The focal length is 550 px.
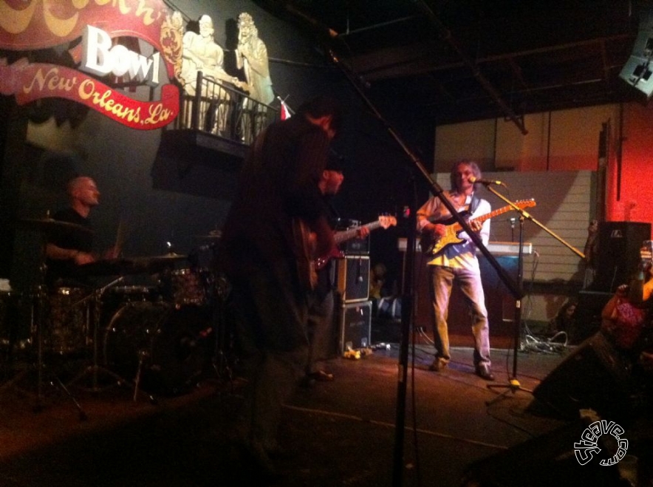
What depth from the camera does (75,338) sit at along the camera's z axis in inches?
143

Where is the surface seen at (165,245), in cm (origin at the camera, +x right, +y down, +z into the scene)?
(-169, 2, 575)

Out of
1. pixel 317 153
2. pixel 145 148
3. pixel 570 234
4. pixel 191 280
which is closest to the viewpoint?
pixel 317 153

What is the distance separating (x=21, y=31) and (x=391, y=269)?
6.99 metres

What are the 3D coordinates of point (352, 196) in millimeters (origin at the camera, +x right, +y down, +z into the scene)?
(447, -793, 9289)

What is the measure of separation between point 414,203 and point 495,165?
330 inches

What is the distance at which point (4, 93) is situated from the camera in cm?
407

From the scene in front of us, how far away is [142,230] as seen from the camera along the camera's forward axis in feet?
18.3

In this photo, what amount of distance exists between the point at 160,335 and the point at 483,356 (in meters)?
2.74

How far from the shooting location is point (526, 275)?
30.3 feet

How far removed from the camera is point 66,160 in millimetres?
4809

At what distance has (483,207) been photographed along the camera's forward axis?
16.2 feet

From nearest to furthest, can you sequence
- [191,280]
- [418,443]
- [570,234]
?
1. [418,443]
2. [191,280]
3. [570,234]

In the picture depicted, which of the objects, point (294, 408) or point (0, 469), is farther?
point (294, 408)

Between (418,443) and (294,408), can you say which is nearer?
(418,443)

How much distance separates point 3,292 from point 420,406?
112 inches

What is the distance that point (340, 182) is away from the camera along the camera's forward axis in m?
4.12

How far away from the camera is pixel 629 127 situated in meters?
8.98

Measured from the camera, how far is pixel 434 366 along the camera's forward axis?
4918 mm

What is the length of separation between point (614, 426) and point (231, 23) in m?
5.98

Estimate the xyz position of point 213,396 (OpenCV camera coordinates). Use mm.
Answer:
(-801, 1087, 3875)

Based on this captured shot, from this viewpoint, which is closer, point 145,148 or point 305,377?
point 305,377

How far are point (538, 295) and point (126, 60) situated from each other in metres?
7.27
